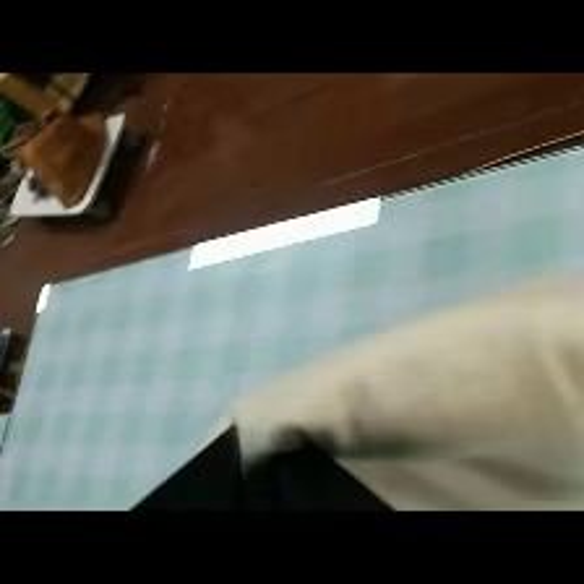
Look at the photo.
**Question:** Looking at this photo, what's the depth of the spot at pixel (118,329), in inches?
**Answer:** Somewhere near 33.4 inches.

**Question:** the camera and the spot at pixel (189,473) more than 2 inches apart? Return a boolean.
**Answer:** True

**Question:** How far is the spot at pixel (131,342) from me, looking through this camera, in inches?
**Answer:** I'd say 32.2 inches.

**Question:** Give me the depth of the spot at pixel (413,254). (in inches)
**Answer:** Close to 22.1 inches.

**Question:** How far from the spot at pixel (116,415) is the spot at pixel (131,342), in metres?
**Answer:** Somewhere around 0.101 metres.

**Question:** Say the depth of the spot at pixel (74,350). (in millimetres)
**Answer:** 906 millimetres or so.

